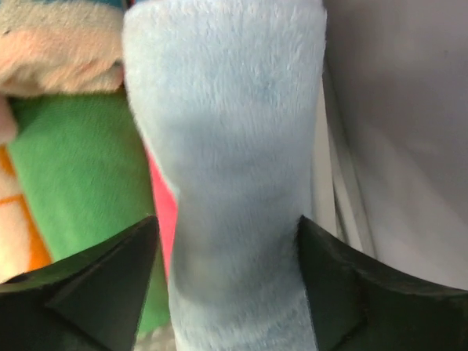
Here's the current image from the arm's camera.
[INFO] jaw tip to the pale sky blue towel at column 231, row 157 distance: 1.8 in.
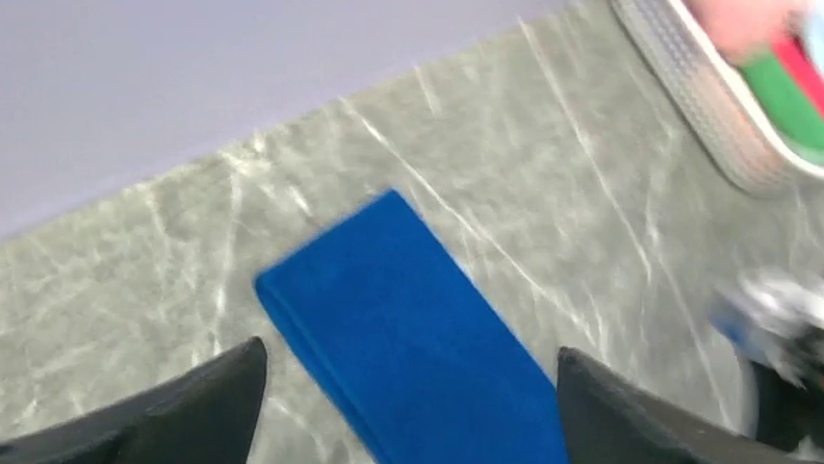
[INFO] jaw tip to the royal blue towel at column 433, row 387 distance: 11.7 in.
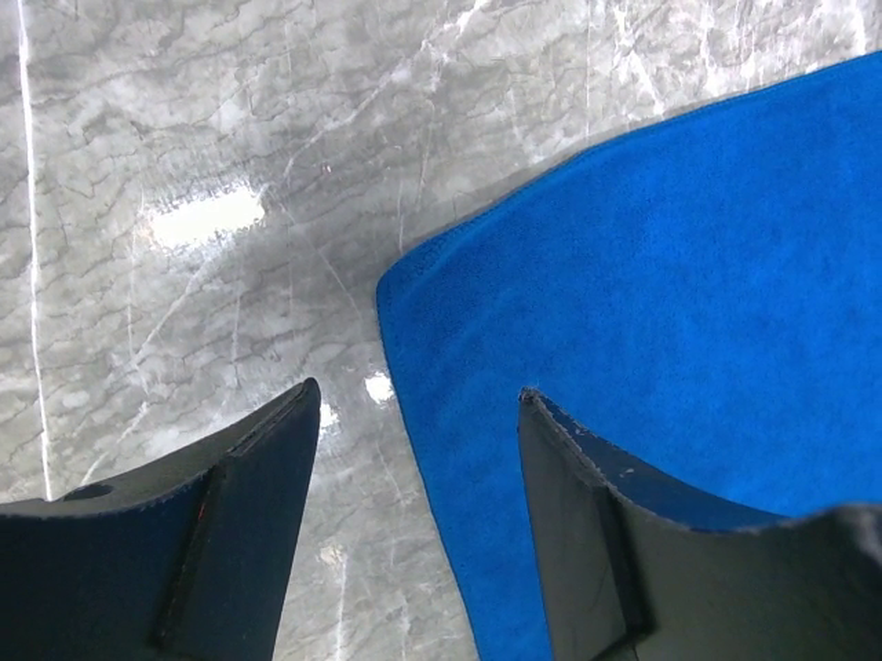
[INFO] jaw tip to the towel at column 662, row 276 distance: 7.2 in.
